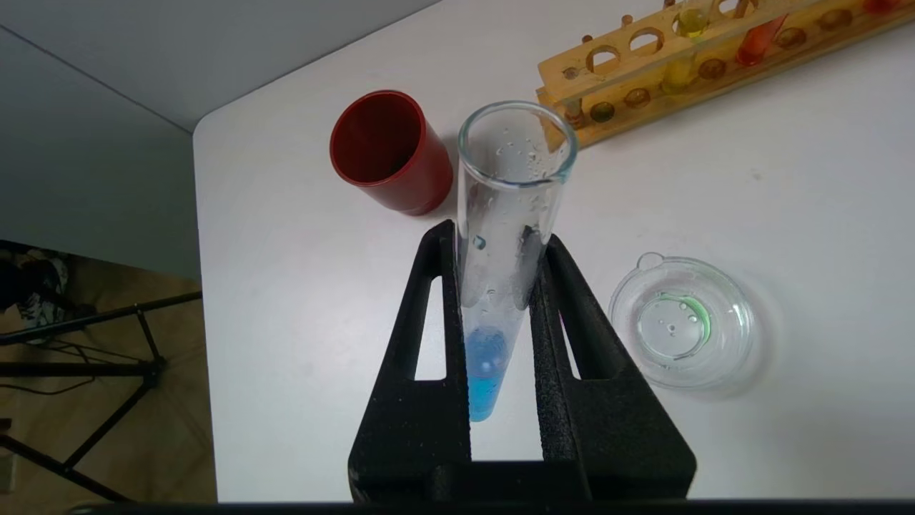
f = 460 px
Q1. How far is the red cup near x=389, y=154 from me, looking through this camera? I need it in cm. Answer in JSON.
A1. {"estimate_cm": 42.8}

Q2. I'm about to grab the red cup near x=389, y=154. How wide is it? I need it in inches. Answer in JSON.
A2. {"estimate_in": 3.1}

